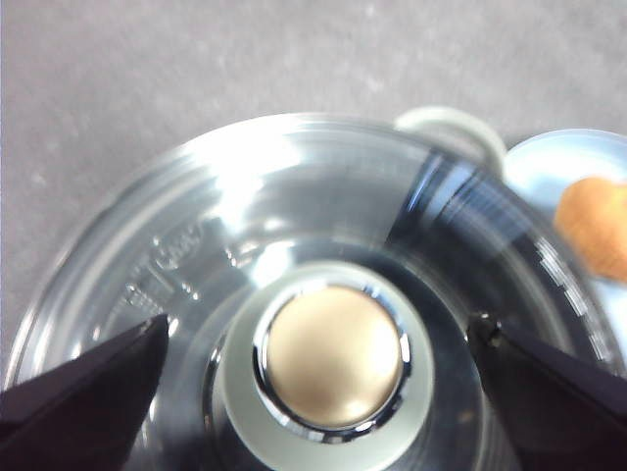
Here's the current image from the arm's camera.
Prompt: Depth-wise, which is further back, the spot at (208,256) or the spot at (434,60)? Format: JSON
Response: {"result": "spot at (434,60)"}

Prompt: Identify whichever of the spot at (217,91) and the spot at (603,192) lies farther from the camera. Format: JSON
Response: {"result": "spot at (217,91)"}

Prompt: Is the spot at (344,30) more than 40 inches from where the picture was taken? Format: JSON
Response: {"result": false}

